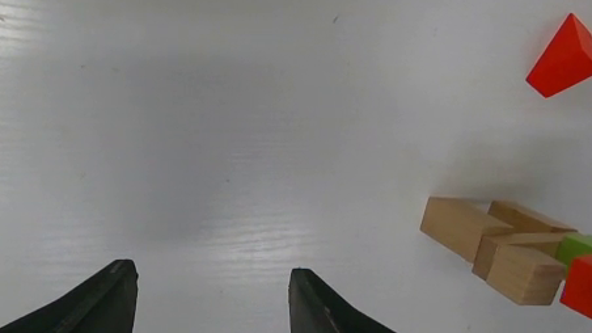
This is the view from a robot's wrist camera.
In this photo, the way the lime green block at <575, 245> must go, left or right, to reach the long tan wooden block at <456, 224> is left.
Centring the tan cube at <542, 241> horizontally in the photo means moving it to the left.
